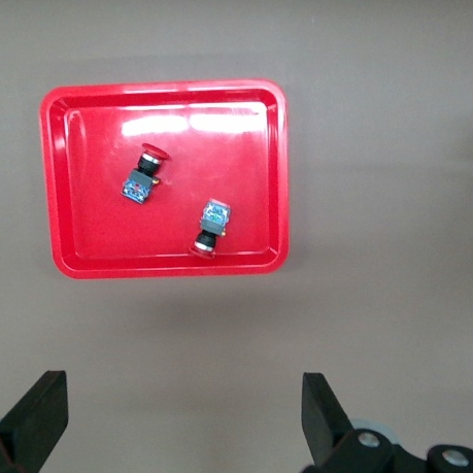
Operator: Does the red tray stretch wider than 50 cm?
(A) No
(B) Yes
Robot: A
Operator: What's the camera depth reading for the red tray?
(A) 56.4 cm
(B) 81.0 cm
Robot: A
